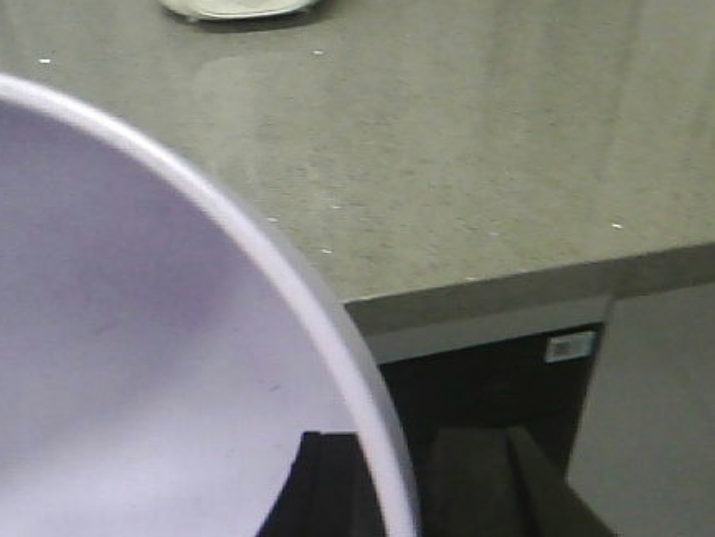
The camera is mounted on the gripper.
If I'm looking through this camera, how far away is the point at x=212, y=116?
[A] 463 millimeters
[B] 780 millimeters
B
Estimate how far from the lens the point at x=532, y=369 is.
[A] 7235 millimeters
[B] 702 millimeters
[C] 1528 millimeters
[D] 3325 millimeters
B
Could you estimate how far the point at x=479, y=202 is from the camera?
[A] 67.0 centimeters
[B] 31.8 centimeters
A
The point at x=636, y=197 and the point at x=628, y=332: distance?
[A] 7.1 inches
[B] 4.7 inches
B
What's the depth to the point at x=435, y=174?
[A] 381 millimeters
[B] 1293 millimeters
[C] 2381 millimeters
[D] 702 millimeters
D
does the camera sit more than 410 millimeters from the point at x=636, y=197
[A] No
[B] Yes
B
